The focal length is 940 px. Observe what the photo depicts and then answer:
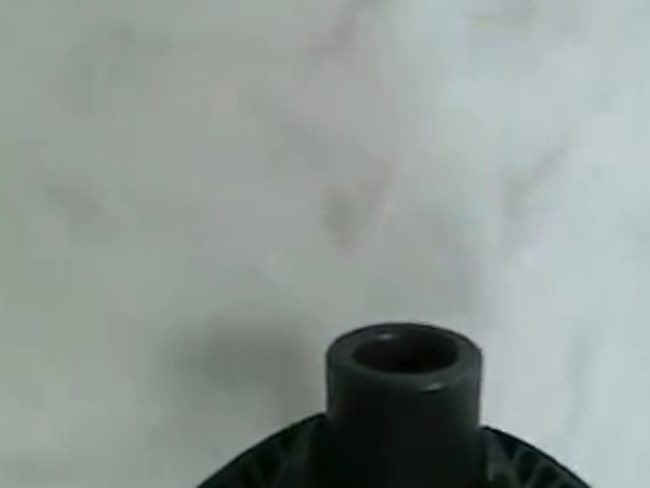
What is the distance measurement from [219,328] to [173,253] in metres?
0.01

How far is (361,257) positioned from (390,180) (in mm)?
12

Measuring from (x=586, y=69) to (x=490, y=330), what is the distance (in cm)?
4.2

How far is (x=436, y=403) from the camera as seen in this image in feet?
0.36

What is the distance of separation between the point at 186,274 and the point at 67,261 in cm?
1.7

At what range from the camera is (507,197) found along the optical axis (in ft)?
0.47

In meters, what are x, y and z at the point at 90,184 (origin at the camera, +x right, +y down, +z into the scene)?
(-0.034, -0.008, 0.143)

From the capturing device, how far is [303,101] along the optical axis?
143mm

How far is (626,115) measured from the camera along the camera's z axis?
142 mm

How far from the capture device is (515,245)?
0.469 feet

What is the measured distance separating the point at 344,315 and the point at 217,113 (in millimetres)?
35

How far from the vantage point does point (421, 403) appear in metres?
0.11

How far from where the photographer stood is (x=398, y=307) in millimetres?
143

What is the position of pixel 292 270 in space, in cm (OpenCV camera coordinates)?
(-0.5, 0.4, 14.3)

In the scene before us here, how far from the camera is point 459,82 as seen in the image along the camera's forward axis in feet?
0.47

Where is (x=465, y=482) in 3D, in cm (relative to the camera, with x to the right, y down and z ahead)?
(1.8, 3.0, 11.6)

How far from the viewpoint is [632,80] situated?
142 mm

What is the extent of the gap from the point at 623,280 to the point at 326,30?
2.33 inches
